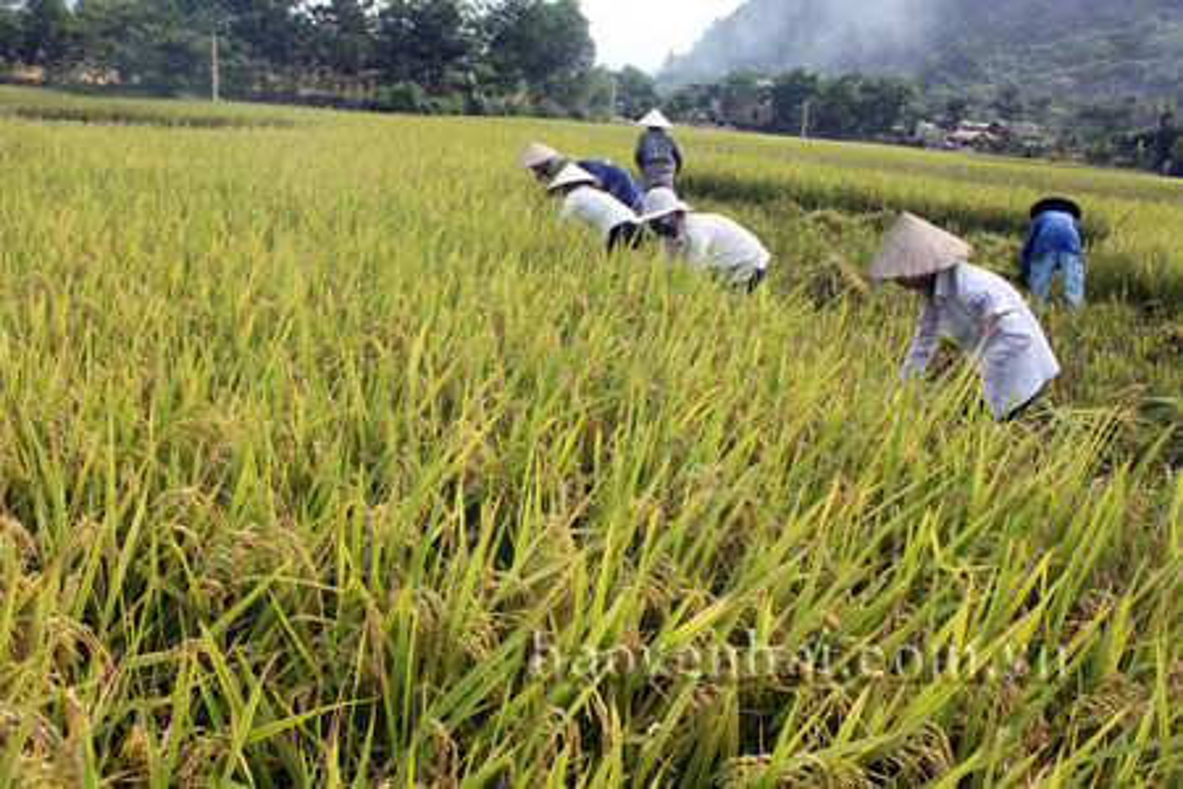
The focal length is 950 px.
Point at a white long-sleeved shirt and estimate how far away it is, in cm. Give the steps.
Pixel: (984, 335)
Edges: (934, 290), (1042, 387)
Size in pixels = √((1042 - 934)² + (387 - 290)²) = 145 px
Physical size ≈ 61.1 cm
Distance = focal length × physical size / size in pixels = 950 × 61.1 / 145 = 400.3 cm
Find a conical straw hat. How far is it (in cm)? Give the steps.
Pixel: (916, 251)
Edges: (871, 261), (966, 243)
Size in pixels = √((966 - 871)² + (261 - 243)²) = 97 px
Physical size ≈ 40.3 cm
Distance = focal length × physical size / size in pixels = 950 × 40.3 / 97 = 394.7 cm
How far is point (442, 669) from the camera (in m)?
1.831
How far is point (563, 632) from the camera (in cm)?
178.5
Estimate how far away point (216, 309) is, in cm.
300.0
